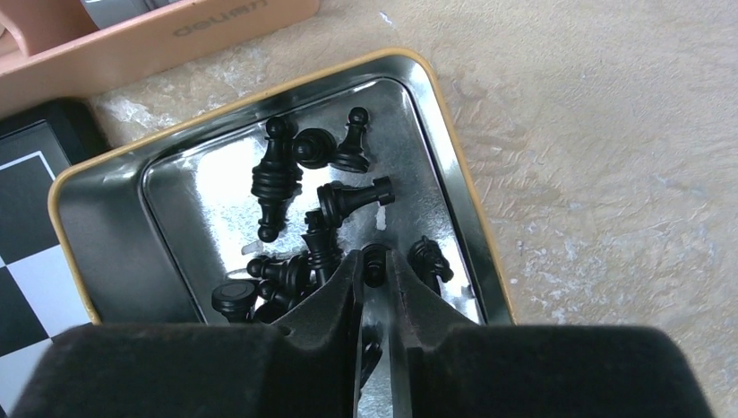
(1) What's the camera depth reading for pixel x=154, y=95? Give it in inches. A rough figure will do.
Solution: 6
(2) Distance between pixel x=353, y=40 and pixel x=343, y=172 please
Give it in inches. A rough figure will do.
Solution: 2
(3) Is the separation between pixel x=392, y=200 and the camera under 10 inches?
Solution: Yes.
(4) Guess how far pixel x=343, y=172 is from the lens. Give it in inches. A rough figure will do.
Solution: 6
